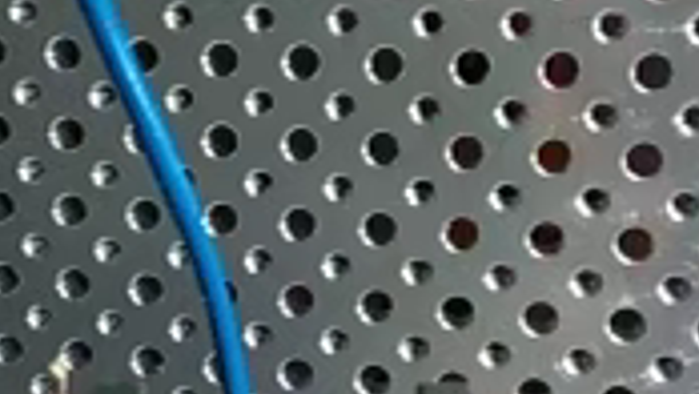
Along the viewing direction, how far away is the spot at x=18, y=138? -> 307 millimetres
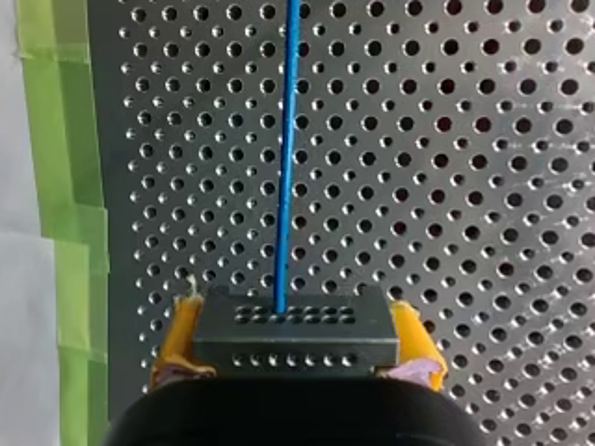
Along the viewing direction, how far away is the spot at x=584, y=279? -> 316 millimetres
